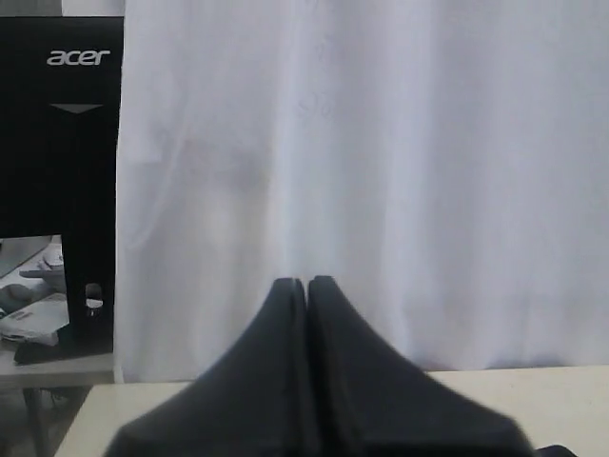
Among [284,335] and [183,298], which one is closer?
[284,335]

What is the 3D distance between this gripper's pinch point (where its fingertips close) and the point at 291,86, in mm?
527

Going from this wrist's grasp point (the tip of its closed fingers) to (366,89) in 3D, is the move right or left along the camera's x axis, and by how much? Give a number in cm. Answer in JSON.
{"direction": "right", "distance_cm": 8.5}

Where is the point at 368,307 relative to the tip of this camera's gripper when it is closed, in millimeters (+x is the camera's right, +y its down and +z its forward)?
(97, 118, 579)

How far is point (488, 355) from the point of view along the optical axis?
738 mm

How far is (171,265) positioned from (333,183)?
0.25 metres

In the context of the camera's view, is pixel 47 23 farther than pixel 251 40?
Yes

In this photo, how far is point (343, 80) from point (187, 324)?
399mm

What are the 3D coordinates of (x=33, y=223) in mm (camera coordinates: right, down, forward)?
(-440, 26, 775)

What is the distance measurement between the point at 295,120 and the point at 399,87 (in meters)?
0.15

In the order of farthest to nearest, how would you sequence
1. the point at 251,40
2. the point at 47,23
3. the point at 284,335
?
the point at 47,23 → the point at 251,40 → the point at 284,335

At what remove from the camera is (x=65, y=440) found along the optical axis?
56.9 cm

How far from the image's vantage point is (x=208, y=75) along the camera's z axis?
59.3 centimetres

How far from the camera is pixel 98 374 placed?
725mm

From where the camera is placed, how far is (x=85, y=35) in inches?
30.03

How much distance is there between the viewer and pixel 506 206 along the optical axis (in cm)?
68.1

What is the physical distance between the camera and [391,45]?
0.62 m

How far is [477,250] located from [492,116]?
0.638 feet

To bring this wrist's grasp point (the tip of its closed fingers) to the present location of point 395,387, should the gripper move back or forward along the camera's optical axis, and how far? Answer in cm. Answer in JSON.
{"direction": "back", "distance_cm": 5.3}

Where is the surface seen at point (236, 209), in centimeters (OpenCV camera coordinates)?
(-8.9, 0.3, 62.9)

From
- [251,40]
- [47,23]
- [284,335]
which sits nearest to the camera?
[284,335]

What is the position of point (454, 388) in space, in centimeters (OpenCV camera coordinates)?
(21.8, 26.1, 67.9)

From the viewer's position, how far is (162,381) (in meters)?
0.69

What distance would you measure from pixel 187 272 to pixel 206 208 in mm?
94

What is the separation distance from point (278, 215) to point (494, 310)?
0.37 m

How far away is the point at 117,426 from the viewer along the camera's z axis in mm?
595

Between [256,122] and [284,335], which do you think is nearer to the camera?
[284,335]
